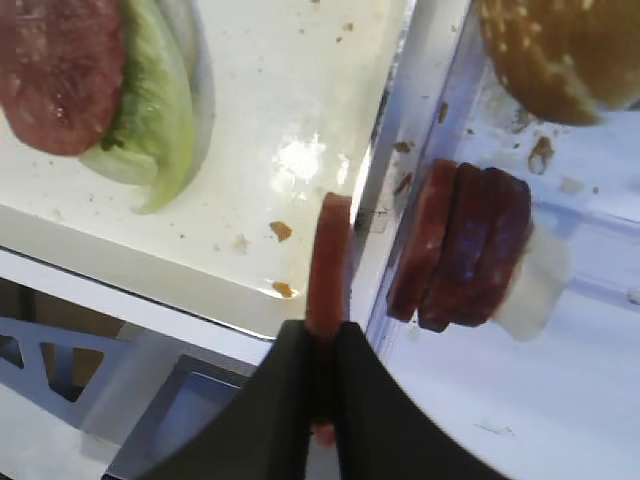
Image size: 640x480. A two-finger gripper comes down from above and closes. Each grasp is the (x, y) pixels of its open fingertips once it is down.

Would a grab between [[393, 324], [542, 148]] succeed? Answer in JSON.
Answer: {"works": true}

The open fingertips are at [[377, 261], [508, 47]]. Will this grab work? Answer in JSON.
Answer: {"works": false, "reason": "slips"}

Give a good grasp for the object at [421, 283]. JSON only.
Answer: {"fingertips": [[359, 267], [592, 227]]}

